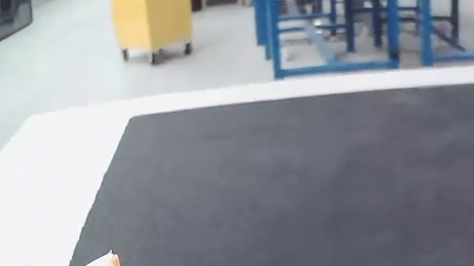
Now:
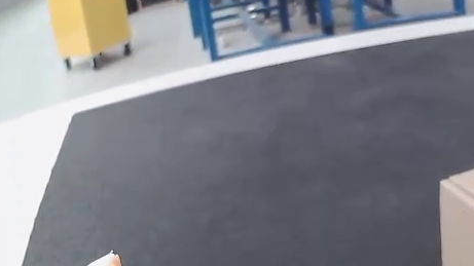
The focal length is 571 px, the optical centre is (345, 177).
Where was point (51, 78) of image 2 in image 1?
[107, 66]
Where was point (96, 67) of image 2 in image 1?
[154, 62]
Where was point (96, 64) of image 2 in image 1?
[154, 59]
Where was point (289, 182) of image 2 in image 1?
[354, 227]
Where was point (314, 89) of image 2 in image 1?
[384, 127]
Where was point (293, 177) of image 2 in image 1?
[358, 222]
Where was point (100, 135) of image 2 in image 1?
[156, 144]
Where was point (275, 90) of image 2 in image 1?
[343, 122]
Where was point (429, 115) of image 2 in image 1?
out of view
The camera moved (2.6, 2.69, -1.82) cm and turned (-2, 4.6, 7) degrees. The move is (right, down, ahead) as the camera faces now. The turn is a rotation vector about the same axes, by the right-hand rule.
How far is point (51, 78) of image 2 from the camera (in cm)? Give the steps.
Same point in image 1: (107, 66)
Lens distortion: too large to triangulate
Depth ≈ 405.6 cm
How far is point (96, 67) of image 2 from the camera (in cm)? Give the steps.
Same point in image 1: (154, 62)
Lens distortion: too large to triangulate
Depth ≈ 409.8 cm
